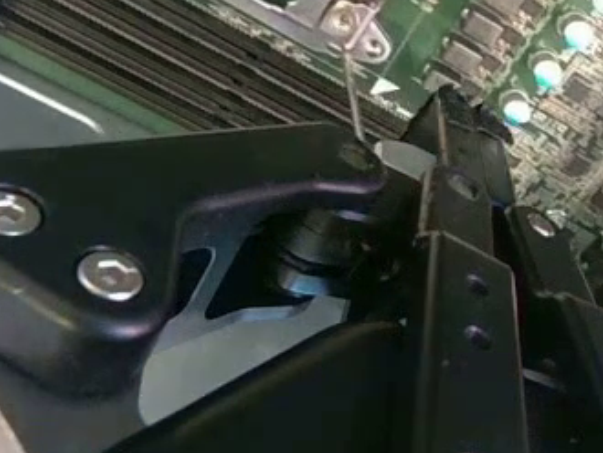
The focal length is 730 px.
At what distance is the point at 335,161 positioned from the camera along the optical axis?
10.7cm

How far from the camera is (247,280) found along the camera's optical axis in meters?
0.109

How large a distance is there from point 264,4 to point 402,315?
137 mm

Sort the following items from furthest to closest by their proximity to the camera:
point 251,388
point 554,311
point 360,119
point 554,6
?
point 360,119
point 554,6
point 554,311
point 251,388

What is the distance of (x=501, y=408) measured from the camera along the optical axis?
0.073 metres

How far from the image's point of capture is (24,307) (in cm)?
6.9

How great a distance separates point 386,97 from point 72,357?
163 mm

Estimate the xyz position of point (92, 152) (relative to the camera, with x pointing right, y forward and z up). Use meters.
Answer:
(-0.024, 0.087, 0.009)

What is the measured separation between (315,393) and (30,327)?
0.027 meters

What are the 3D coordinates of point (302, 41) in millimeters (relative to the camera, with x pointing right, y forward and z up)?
(0, 210, 54)

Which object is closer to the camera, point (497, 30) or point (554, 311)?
point (554, 311)

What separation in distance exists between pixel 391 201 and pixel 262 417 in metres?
0.052

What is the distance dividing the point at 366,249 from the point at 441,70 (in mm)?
110

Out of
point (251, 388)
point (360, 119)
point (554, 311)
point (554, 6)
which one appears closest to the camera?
point (251, 388)

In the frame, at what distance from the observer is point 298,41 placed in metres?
0.210

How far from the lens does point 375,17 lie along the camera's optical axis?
202 mm

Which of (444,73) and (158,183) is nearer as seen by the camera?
(158,183)

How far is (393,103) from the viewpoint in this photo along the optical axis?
21.8cm

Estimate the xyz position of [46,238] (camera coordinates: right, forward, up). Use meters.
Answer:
(-0.024, 0.074, -0.001)

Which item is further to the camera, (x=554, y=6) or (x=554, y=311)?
(x=554, y=6)

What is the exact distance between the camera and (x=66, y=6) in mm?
216

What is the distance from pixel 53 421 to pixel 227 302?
37 millimetres

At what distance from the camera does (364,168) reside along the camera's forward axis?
0.109m
